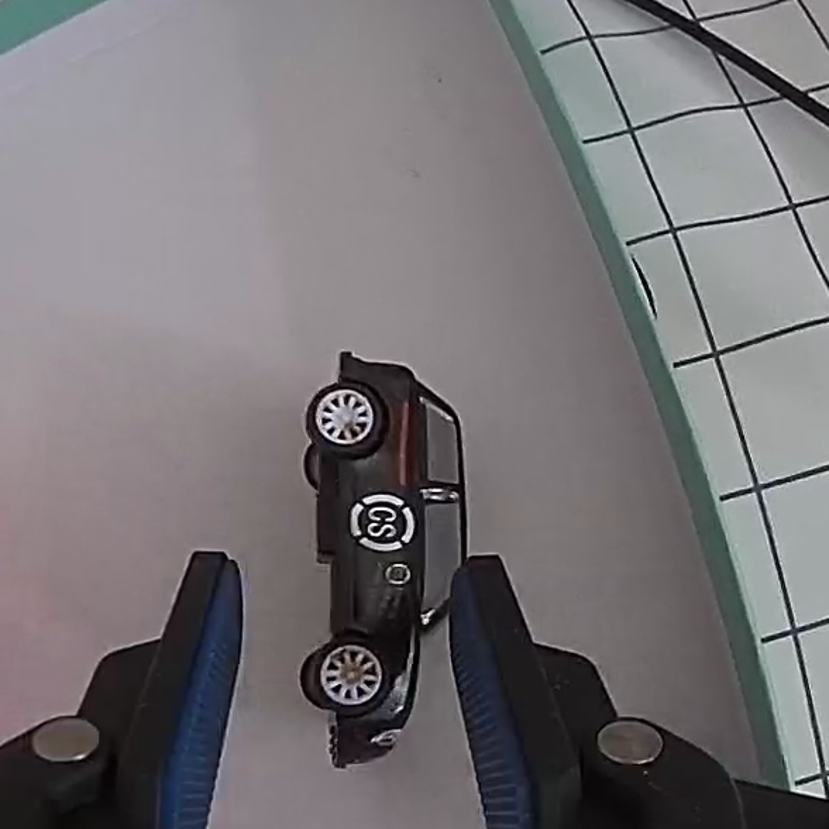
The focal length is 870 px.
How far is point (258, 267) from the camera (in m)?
0.204
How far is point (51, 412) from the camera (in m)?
0.209
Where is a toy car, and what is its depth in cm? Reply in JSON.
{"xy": [385, 473], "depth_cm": 14.4}
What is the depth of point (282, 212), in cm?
20.8
